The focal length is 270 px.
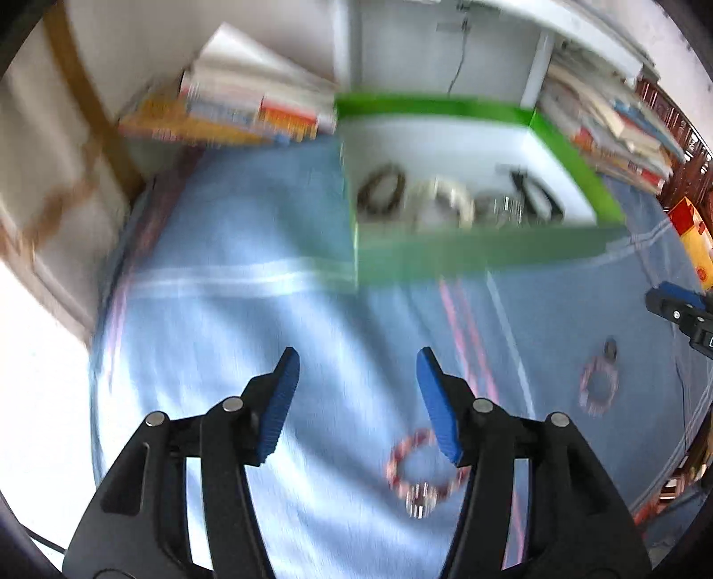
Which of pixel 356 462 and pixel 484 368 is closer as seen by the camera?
pixel 356 462

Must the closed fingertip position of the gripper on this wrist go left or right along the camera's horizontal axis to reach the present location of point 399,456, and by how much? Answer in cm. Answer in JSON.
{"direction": "right", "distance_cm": 3.0}

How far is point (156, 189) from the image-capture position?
0.28 metres

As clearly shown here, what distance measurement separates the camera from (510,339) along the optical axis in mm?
195

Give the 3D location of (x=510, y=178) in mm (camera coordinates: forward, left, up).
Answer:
(283, -191, 130)

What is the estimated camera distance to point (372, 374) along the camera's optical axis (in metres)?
0.19

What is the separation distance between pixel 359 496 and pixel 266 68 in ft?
1.28

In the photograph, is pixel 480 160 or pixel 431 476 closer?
pixel 431 476

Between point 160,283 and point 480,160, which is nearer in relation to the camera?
point 160,283

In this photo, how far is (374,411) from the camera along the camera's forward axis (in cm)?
17.4

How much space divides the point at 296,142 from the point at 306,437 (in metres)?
0.33

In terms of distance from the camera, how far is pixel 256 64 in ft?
0.68

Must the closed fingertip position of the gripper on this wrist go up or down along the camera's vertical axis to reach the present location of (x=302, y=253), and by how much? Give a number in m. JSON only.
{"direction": "up", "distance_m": 0.061}

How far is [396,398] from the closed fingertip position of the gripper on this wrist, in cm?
7.2

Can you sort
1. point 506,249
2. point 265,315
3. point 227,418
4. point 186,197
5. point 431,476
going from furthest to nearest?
point 186,197 → point 265,315 → point 506,249 → point 431,476 → point 227,418

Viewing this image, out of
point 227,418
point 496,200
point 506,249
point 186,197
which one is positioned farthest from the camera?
point 186,197

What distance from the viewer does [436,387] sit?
8.9cm

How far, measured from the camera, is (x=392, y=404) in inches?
6.95

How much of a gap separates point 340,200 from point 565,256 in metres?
0.23

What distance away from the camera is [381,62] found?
1.154 feet

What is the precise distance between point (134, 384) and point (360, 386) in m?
0.21

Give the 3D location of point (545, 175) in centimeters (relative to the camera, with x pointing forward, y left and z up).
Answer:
(28.2, -25.3, 14.4)

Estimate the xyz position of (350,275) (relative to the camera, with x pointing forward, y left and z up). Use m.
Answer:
(0.225, 0.005, 0.006)

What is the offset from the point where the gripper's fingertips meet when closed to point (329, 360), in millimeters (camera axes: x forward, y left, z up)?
(62, 19, -21)

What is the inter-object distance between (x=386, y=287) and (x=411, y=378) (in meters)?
0.07

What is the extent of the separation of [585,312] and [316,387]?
10.20 inches

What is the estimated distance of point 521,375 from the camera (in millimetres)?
180
